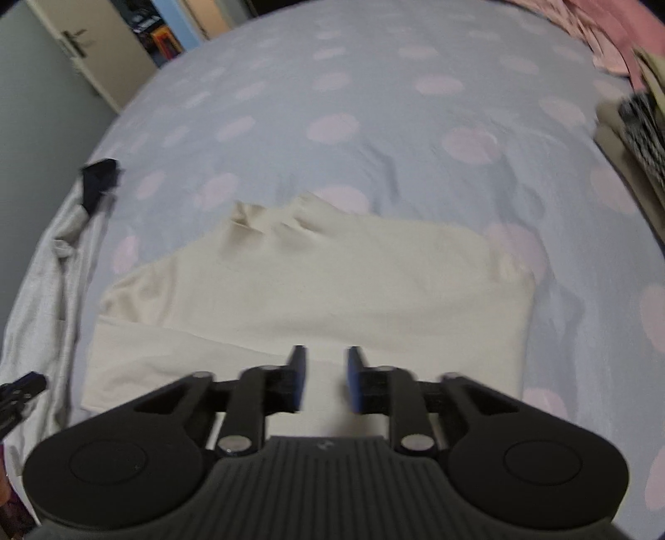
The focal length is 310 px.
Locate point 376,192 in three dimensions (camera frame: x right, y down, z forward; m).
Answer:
(0.050, -0.093, 0.315)

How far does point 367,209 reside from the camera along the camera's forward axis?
0.308 m

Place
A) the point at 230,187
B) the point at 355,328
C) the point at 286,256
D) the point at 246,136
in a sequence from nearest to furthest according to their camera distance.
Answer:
1. the point at 355,328
2. the point at 286,256
3. the point at 230,187
4. the point at 246,136

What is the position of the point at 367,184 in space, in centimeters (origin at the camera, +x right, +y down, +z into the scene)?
(4.2, -10.3, 32.3)

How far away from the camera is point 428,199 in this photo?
0.961 feet

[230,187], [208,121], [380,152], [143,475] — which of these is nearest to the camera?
[143,475]

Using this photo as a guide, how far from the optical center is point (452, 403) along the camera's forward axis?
0.247ft

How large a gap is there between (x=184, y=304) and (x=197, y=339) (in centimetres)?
5.0

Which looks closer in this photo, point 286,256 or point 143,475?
point 143,475

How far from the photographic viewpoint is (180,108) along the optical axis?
0.635m

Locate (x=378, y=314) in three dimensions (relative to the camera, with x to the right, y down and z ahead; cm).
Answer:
(4.0, 2.8, 25.1)

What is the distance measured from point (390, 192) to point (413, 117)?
0.140 metres

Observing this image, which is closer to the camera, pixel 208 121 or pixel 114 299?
pixel 114 299

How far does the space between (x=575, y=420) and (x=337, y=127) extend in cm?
42.5

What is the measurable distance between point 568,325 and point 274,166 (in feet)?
1.227

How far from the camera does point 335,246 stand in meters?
0.291

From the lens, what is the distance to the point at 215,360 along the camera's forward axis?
0.878 feet

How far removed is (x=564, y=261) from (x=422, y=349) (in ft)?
0.518

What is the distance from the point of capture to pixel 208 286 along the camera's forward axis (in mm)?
311

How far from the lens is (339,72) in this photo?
1.548 feet

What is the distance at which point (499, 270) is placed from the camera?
0.772ft

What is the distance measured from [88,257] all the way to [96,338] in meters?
0.198

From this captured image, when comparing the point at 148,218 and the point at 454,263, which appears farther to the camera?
the point at 148,218
